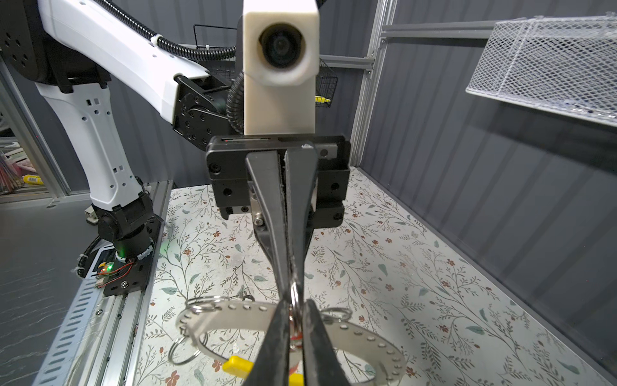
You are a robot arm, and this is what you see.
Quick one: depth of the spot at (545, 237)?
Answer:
43.3 centimeters
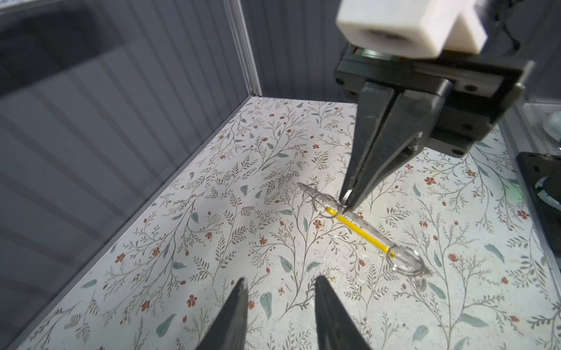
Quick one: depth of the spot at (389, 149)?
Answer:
12.3 centimeters
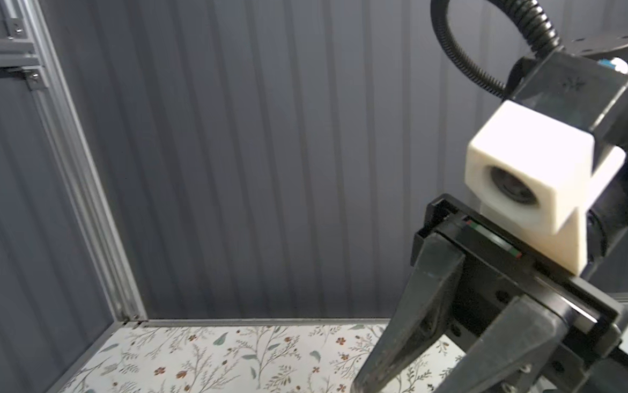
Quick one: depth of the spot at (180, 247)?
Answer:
72.7 centimeters
